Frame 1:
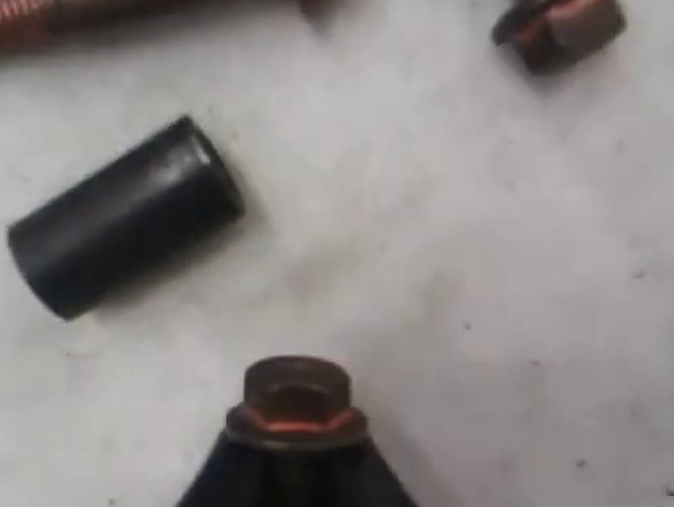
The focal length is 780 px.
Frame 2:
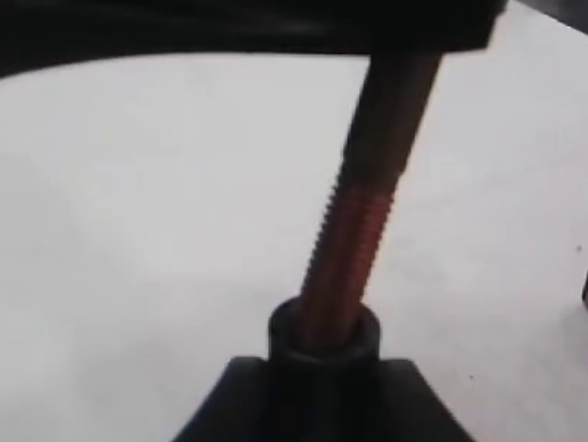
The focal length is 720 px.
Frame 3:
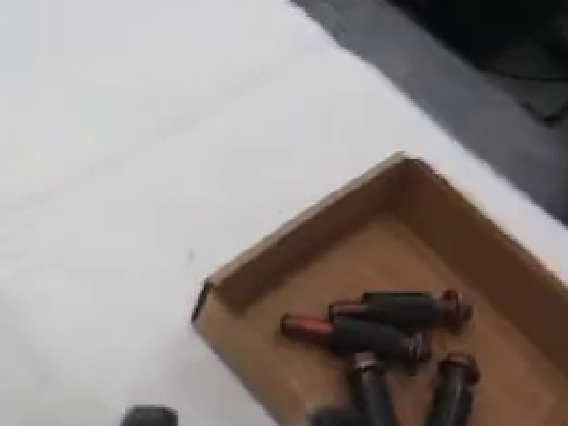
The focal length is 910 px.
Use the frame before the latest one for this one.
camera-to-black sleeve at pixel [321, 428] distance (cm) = 11
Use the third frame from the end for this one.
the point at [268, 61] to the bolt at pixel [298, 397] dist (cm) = 6
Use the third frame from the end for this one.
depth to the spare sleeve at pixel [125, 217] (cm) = 13
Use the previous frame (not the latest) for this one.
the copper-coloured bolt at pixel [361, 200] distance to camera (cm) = 10
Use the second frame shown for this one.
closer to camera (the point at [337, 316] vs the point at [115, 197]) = point at [337, 316]
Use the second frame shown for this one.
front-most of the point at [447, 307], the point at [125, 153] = point at [447, 307]
